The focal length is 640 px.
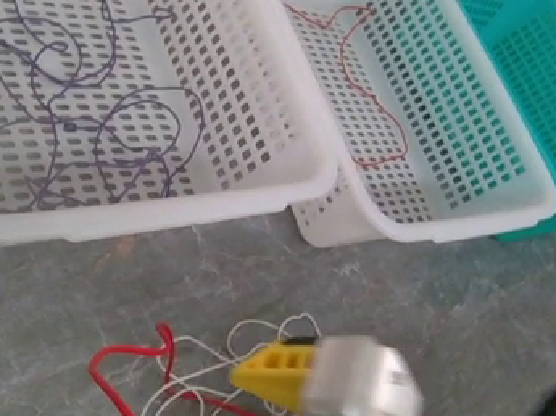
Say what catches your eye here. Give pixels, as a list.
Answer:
- red cable (116,397)
- white cable (199,376)

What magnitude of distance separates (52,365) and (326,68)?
41.4 cm

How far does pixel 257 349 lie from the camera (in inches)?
17.77

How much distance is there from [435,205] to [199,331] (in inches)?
12.30

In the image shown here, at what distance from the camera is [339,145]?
0.44m

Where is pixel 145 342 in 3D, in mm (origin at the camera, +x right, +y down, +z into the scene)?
(-86, 87, 403)

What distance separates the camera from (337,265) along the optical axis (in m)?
0.54

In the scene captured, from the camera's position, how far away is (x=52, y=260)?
1.285 feet

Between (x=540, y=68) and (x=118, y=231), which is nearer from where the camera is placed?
(x=118, y=231)

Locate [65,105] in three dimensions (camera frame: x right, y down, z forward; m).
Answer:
(-0.152, -0.073, 0.443)

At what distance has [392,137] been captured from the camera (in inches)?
25.97

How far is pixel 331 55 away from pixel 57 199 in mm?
363

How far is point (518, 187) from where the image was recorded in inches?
23.68

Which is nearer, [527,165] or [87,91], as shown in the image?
[87,91]

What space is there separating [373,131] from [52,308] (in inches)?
15.04

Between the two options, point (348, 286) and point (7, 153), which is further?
point (348, 286)

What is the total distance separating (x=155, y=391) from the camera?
0.39 m

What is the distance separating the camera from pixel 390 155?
2.113 feet
